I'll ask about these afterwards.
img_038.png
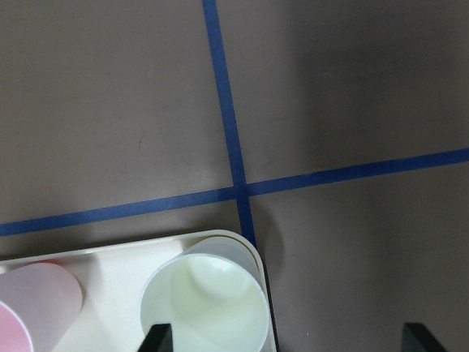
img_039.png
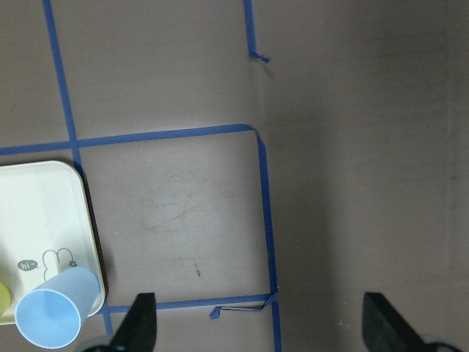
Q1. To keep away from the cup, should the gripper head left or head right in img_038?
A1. right

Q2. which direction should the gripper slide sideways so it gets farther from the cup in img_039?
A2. right

